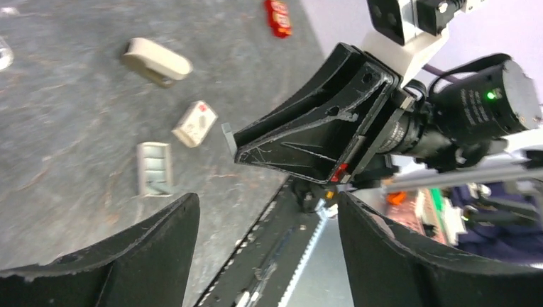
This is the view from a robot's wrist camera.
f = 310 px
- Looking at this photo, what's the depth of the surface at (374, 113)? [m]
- Approximately 0.225 meters.
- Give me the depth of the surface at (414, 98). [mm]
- I'd say 223 millimeters.
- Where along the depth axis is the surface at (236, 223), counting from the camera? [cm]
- About 41.5 centimeters from the camera.
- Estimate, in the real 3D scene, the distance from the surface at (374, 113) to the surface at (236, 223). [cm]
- Approximately 25.8 centimeters.
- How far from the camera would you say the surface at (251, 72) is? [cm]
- About 50.6 centimeters.
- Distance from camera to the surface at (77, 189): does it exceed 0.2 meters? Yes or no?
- yes
